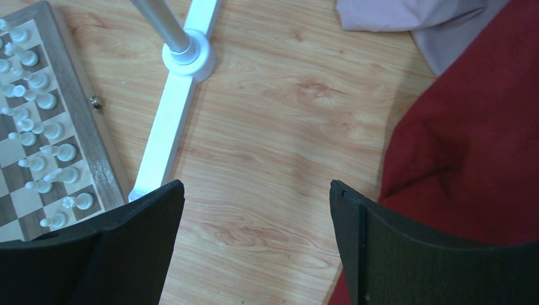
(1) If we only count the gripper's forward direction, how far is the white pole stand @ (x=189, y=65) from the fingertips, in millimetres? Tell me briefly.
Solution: The white pole stand is 192 millimetres ahead.
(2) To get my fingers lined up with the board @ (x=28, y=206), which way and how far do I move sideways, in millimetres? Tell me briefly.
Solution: 259 millimetres left to line up with the board.
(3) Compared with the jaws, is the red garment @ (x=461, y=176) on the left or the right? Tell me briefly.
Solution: Hmm, right.
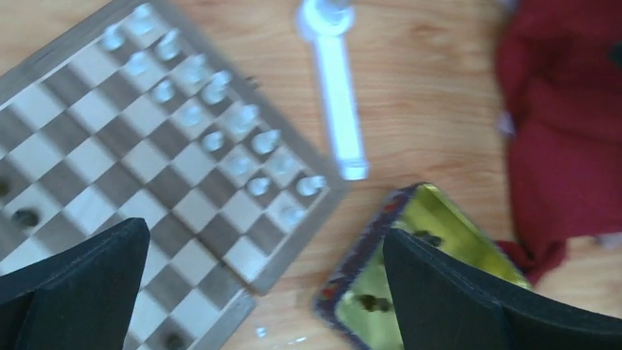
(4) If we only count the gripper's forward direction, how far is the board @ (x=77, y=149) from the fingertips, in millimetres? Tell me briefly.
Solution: The board @ (x=77, y=149) is 156 millimetres ahead.
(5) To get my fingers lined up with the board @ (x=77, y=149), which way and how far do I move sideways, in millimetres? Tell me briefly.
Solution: 160 millimetres left to line up with the board @ (x=77, y=149).
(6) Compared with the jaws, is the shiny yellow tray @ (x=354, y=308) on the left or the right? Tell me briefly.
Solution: Hmm, right.
